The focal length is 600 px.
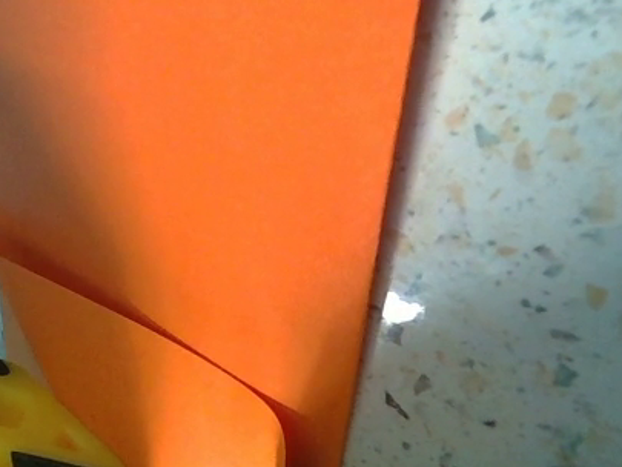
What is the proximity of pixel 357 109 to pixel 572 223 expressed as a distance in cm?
2.6

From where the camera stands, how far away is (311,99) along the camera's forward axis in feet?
0.235

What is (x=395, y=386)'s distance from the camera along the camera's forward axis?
0.076m

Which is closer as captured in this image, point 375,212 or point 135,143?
point 375,212

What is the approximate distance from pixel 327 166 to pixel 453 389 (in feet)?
0.099

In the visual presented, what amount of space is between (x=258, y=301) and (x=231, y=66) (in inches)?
1.24

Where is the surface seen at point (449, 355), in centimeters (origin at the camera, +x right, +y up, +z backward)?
(1.6, -1.4, -7.0)

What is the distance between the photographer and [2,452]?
0.097 meters

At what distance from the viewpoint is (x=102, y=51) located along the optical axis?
92 mm

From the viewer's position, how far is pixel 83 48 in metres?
0.095

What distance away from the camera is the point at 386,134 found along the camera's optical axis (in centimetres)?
6.7

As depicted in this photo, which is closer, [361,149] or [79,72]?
[361,149]

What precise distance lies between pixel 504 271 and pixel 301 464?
0.043 m

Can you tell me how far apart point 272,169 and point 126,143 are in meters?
0.029

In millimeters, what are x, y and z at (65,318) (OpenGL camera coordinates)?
(-48, -17, -114)

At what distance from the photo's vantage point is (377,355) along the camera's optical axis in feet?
0.250

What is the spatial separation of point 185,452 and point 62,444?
2.6 cm

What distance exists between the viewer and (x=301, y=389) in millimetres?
83

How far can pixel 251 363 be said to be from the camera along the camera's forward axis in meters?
0.087

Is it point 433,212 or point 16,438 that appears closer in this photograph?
point 433,212

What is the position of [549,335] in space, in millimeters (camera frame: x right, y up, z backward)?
(25, -11, -63)
